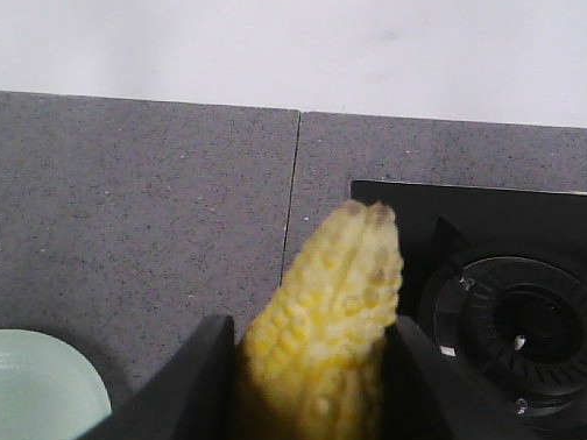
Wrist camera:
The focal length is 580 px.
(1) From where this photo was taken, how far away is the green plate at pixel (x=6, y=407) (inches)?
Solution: 17.3 in.
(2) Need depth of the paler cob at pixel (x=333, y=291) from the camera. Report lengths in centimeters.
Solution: 10.8 cm.
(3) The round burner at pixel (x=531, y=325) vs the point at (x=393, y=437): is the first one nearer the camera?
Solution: No.
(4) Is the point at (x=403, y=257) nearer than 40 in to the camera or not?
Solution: Yes.
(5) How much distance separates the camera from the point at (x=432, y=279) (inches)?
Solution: 19.8 in.
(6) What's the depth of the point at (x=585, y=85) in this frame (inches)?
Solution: 23.6 in.
